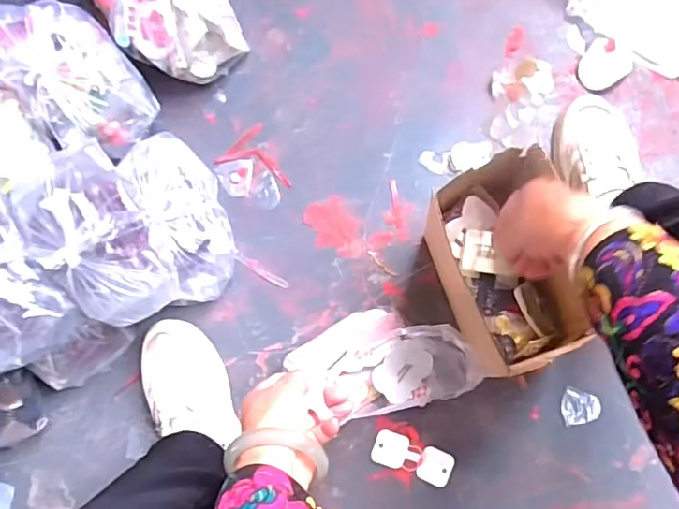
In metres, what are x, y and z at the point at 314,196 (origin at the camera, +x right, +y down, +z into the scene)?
(-0.027, -0.070, 0.744)

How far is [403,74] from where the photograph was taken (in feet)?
2.48

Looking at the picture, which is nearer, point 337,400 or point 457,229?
point 337,400

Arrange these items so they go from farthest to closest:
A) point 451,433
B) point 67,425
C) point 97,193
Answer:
point 67,425
point 451,433
point 97,193

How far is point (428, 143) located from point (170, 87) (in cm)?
33.7

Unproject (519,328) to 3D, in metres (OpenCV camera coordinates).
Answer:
(0.203, 0.084, 0.611)

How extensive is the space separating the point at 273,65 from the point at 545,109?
0.35m

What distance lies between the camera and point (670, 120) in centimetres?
71.0

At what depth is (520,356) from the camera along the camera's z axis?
59.0 centimetres

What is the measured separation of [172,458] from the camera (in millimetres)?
556

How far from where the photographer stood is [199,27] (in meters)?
0.72

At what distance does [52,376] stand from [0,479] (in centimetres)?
16.2

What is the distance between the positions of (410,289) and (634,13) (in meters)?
0.45

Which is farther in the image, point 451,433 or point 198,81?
point 198,81

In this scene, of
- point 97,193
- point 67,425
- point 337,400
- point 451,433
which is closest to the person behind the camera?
point 337,400

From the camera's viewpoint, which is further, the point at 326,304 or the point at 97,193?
the point at 326,304

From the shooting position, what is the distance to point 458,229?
2.086 feet

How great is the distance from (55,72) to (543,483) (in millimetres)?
733

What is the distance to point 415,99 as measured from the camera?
747 millimetres

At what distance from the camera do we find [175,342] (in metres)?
0.69

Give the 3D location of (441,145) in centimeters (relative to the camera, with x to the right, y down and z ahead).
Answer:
(13.3, -13.4, 73.2)

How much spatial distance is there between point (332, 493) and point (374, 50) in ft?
1.85

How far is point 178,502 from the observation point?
0.49 m
